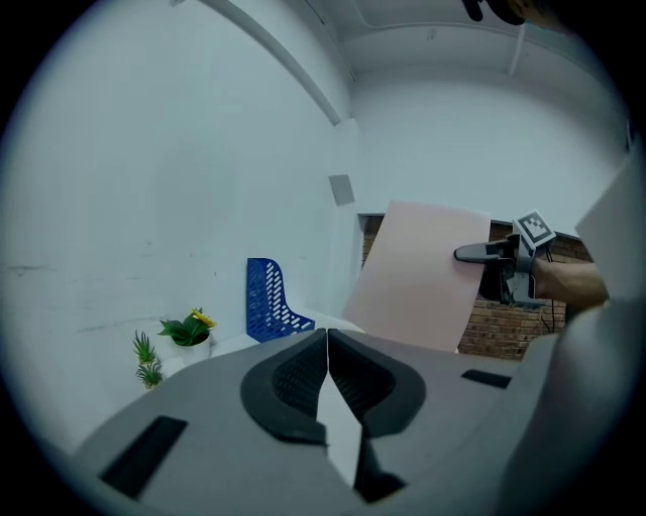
camera range to the spot at pixel [435, 197]: 33.1 inches.
camera range to the spot at pixel [415, 286]: 10.2 inches.
camera range to the spot at pixel [405, 198]: 36.5 inches.
camera range to the spot at pixel [229, 297]: 18.6 inches.
camera range to the spot at pixel [461, 286]: 8.5 inches.
camera range to the spot at pixel [372, 186]: 39.7 inches.
measured depth of the spot at pixel [213, 287]: 16.6 inches.
